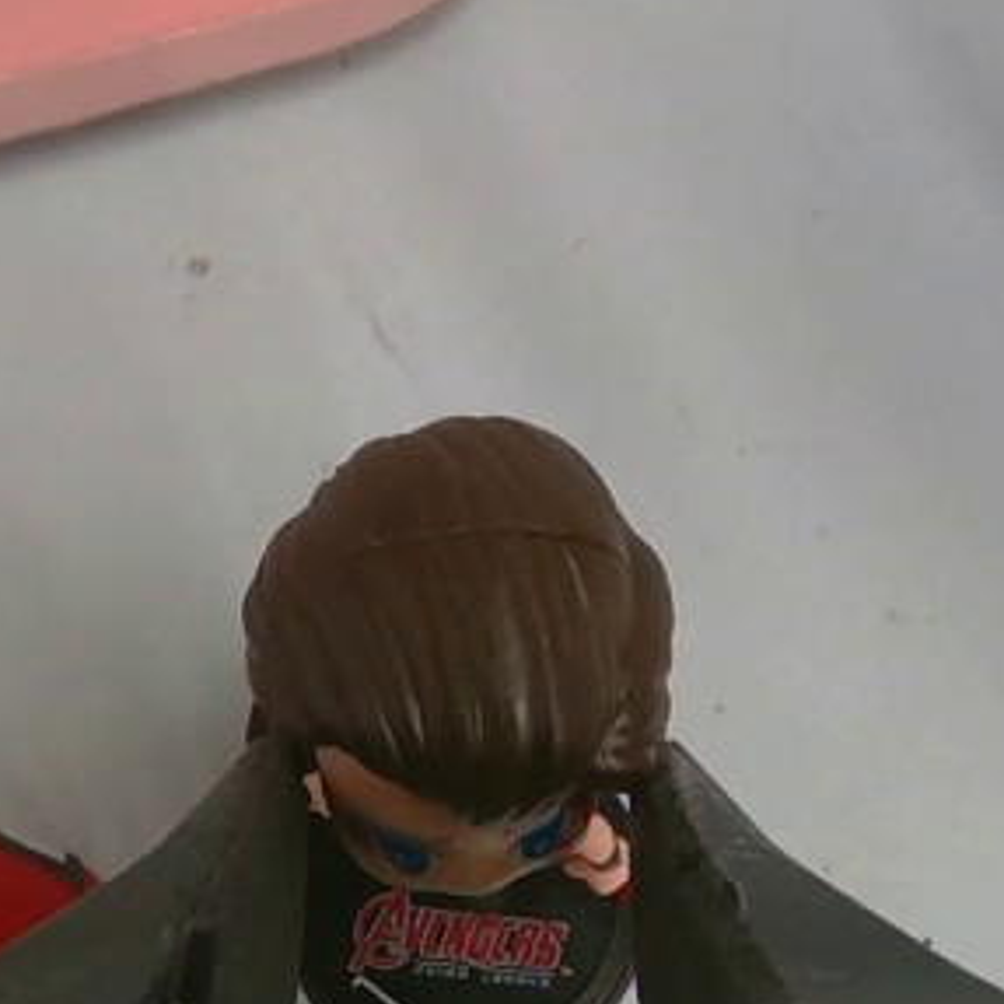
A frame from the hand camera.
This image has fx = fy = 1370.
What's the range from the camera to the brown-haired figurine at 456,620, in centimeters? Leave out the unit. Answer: 12.6
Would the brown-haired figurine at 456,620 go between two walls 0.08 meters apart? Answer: Yes
